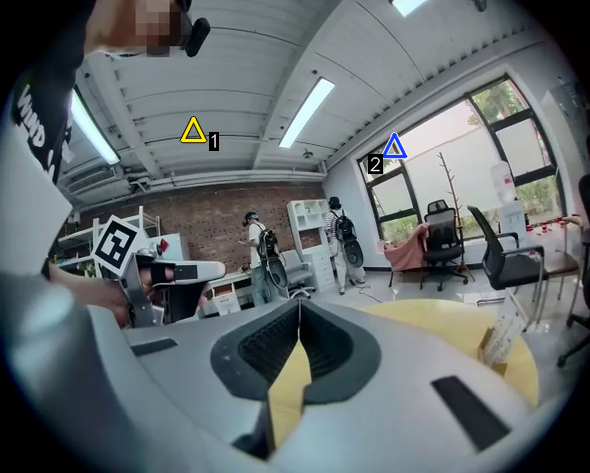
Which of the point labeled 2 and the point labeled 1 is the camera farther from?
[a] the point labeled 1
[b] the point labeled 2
[b]
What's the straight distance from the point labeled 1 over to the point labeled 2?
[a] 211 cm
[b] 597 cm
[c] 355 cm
[c]
